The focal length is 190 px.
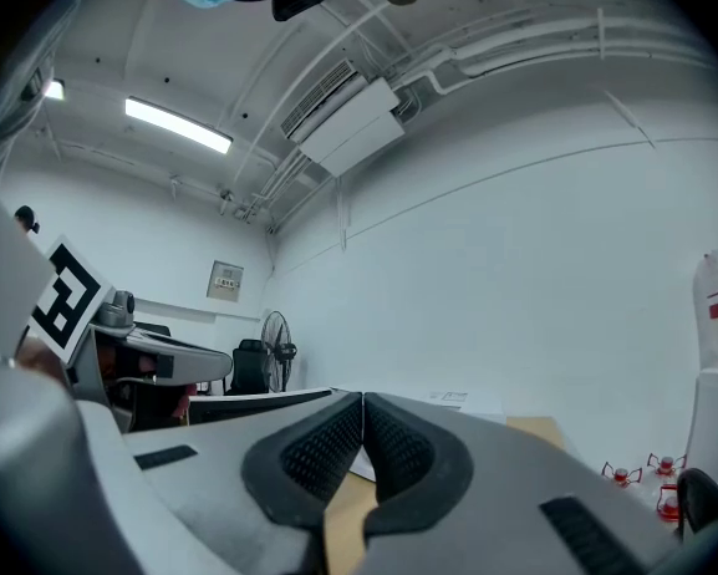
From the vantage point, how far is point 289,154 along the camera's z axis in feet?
5.833

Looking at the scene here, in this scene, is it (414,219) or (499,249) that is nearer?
(499,249)

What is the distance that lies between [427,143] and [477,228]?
1009 mm

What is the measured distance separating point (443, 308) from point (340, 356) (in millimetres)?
894

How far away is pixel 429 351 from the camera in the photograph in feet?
3.236

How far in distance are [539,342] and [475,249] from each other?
58.2 cm

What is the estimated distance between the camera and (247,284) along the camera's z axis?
2.583 meters

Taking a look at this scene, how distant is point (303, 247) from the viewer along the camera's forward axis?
7.591 ft

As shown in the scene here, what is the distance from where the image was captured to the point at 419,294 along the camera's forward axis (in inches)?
44.11

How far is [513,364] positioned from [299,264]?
2.253 meters

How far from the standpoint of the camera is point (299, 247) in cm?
238.4

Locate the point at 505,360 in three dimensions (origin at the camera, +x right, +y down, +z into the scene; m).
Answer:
(0.694, 0.339, 0.709)

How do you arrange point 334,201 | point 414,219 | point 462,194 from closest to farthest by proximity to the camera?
point 462,194 → point 414,219 → point 334,201

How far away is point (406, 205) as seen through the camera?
1366 mm

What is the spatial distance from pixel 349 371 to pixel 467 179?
5.281 feet

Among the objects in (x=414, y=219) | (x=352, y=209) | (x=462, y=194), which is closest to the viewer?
(x=462, y=194)

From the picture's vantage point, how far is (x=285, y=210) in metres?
2.711

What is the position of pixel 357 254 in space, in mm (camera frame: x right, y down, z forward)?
(-12, -282, 1596)

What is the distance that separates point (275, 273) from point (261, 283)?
0.274m

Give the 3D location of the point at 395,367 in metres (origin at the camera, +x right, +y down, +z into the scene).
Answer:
(0.225, 0.505, 1.107)

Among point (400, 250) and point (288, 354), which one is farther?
point (288, 354)

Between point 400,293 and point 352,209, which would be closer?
point 400,293

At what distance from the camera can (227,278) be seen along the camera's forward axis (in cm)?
240.4
